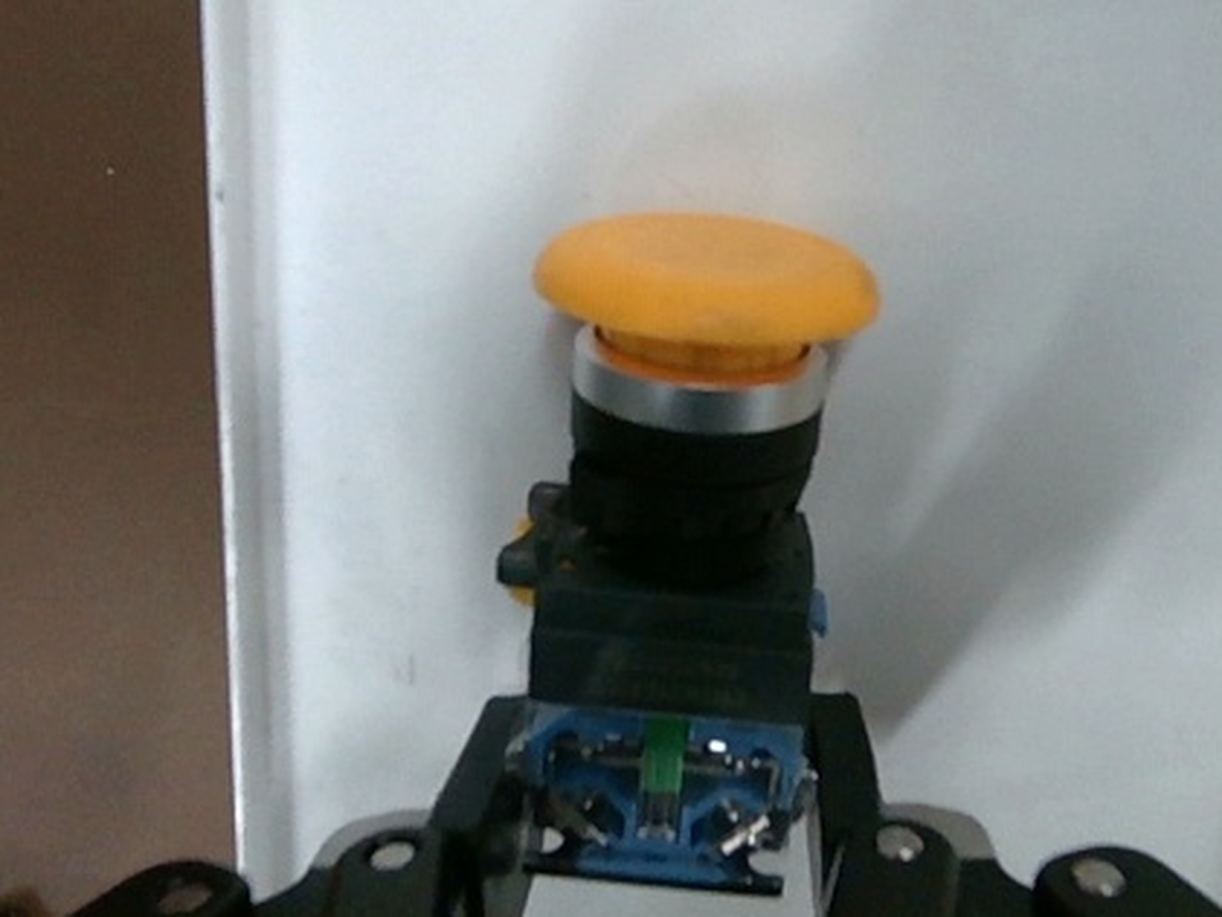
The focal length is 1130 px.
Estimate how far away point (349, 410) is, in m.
0.148
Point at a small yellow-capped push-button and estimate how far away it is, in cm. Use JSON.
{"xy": [700, 294], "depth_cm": 12.4}
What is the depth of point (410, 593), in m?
0.157
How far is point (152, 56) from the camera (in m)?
0.341
